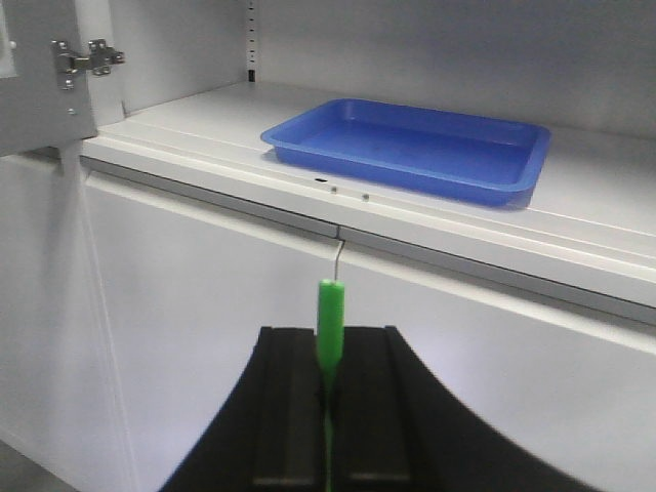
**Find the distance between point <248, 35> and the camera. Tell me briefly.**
101.7 cm from the camera.

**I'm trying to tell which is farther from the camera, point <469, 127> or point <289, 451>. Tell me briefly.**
The more distant is point <469, 127>.

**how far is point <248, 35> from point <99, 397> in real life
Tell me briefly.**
approx 78.0 cm

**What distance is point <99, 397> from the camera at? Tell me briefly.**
Point <99, 397> sits about 101.2 cm away.

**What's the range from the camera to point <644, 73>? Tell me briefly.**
Around 73.7 cm.

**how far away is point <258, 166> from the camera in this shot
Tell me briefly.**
About 62.1 cm.

